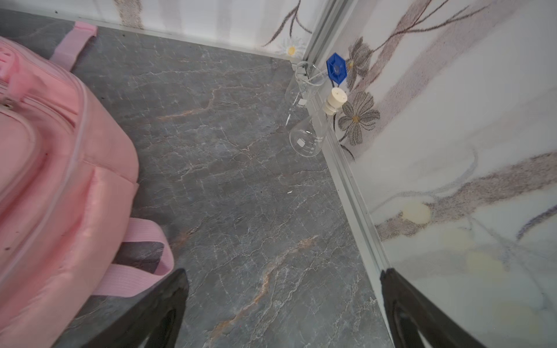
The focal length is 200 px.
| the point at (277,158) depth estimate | 13.3 inches |
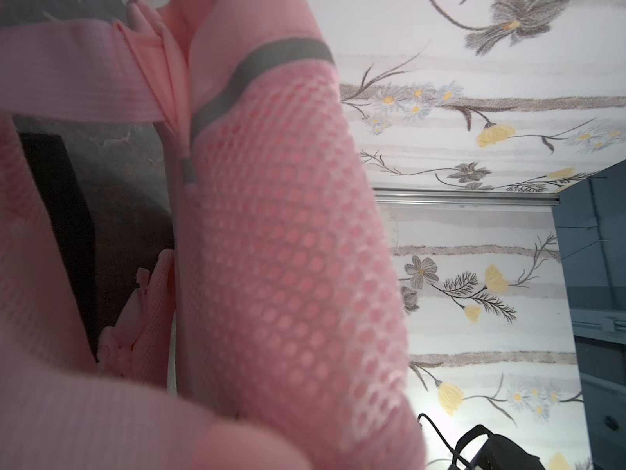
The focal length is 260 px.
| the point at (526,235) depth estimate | 31.2 inches |
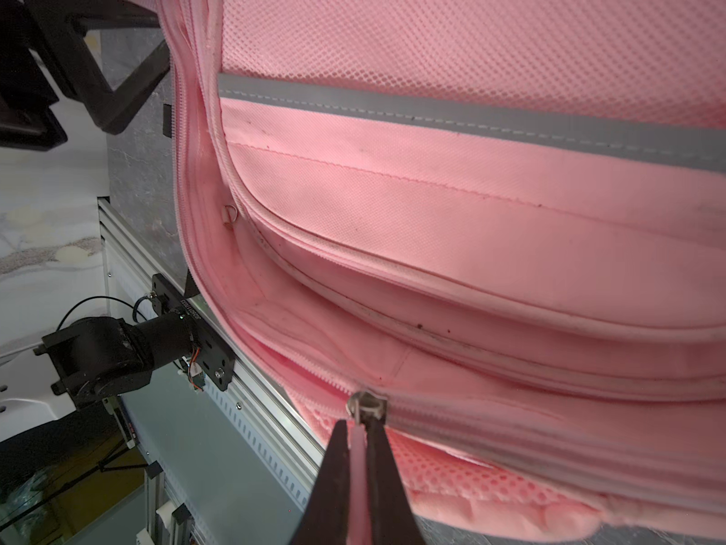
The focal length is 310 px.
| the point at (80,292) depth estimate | 23.5 inches |
